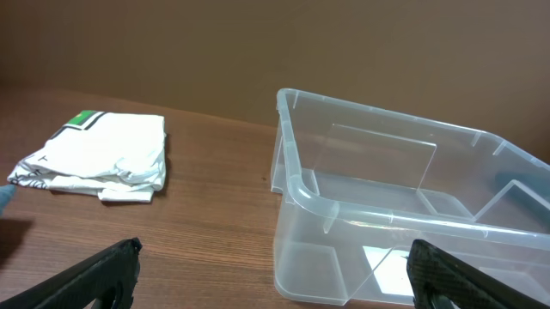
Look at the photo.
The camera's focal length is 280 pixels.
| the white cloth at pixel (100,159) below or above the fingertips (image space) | Above |
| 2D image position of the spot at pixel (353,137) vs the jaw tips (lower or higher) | Higher |
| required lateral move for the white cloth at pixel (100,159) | Left |
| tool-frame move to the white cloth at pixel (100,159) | 8.7 inches to the left, 3.4 inches down, 9.4 inches forward |
